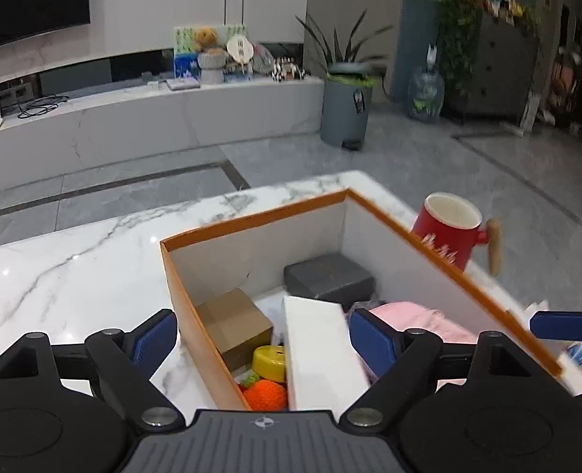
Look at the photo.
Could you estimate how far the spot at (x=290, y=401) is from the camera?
Approximately 221 mm.
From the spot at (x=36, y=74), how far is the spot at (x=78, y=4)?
Approximately 440 mm.
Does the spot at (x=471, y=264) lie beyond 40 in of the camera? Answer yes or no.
No.
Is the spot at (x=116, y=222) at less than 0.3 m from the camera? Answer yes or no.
No.
